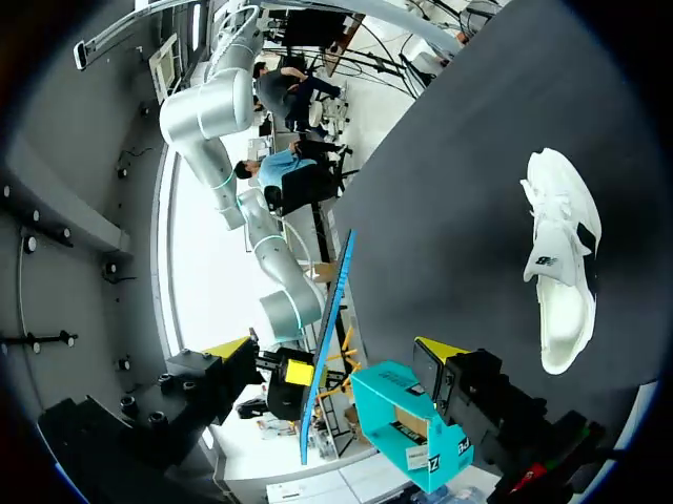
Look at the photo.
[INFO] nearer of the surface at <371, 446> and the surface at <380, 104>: The surface at <380, 104>
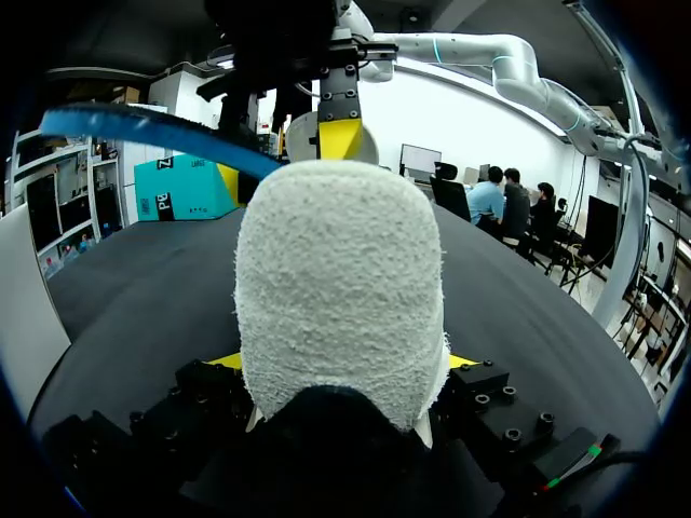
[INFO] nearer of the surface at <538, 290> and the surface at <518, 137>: The surface at <538, 290>
